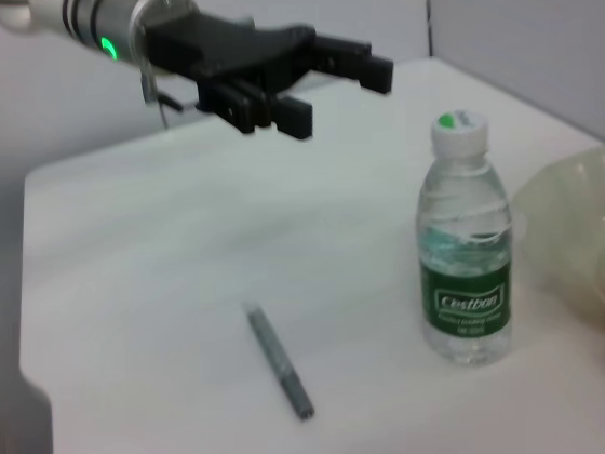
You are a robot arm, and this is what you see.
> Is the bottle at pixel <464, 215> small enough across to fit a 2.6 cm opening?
No.
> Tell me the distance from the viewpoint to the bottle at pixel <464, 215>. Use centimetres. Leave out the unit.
40.1
